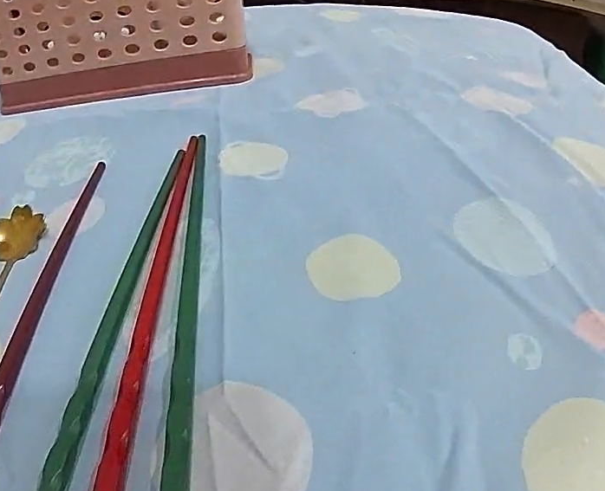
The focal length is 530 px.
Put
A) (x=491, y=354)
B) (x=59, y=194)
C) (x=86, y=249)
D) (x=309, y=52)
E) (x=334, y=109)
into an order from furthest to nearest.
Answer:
(x=309, y=52) > (x=334, y=109) > (x=59, y=194) > (x=86, y=249) > (x=491, y=354)

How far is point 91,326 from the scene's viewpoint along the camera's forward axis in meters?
0.177

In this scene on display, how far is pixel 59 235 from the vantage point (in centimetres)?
21.3

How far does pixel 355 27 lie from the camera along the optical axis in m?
0.453

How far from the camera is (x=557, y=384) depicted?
157 millimetres

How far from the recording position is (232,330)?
174 mm

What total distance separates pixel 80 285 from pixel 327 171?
122 millimetres

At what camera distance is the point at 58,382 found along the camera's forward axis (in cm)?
15.7

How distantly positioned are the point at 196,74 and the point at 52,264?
0.198m

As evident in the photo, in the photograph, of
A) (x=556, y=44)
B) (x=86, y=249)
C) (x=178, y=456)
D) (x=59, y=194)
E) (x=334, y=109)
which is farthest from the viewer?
(x=556, y=44)

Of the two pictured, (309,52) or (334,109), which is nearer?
(334,109)

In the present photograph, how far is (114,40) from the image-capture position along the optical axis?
0.325 metres

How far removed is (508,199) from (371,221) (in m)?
0.070

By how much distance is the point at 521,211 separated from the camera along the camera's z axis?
0.753 ft

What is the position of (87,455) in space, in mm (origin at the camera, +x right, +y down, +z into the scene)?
(-61, 59, 136)

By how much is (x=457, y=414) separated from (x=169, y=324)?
9.8 cm

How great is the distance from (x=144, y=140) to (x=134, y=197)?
0.056m

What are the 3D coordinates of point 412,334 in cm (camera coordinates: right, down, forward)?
(3.6, 2.8, 17.3)

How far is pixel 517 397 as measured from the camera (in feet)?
0.504

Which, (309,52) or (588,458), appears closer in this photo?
(588,458)

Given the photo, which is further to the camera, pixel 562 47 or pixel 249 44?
pixel 562 47

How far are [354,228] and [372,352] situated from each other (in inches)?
2.49

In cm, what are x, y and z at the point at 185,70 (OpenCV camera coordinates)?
(-7.3, -12.2, 34.7)
